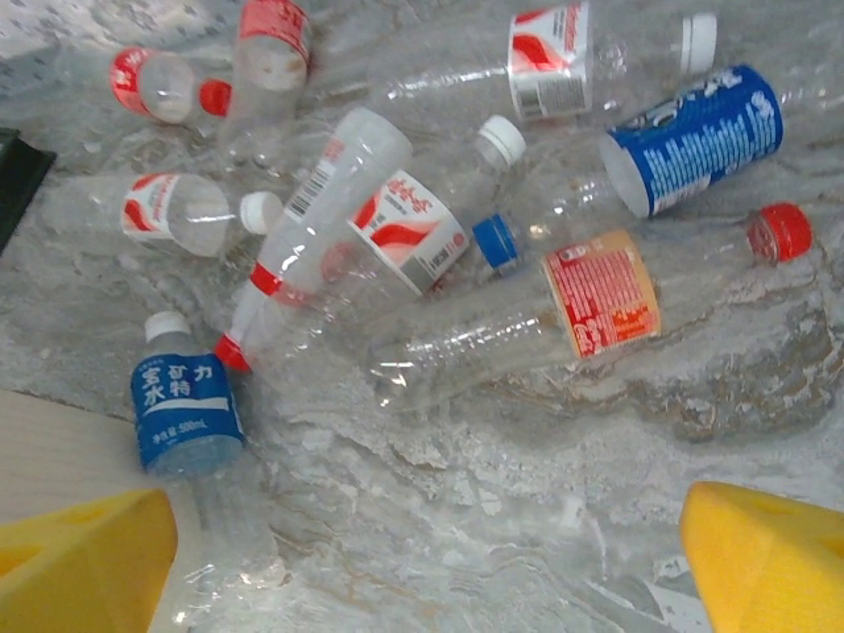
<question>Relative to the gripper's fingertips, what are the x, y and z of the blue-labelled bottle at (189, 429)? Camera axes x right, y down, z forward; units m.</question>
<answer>-0.148, 0.035, 0.227</answer>
